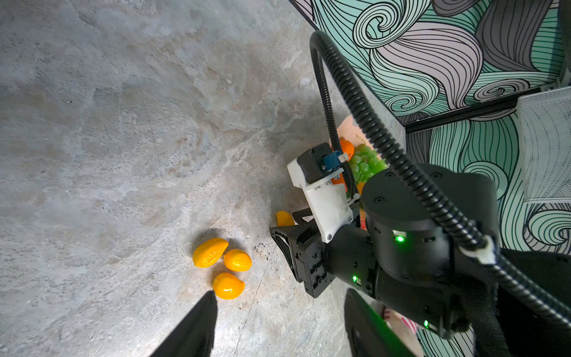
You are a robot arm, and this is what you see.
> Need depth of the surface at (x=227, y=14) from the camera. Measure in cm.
28.1 cm.
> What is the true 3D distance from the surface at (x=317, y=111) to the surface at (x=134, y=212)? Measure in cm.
34.2 cm.
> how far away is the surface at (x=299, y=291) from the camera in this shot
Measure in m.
0.328 m.
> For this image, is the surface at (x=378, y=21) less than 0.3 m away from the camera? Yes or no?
No.
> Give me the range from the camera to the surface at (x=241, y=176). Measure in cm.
27.5 cm.
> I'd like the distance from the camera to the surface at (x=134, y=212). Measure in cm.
19.3 cm.
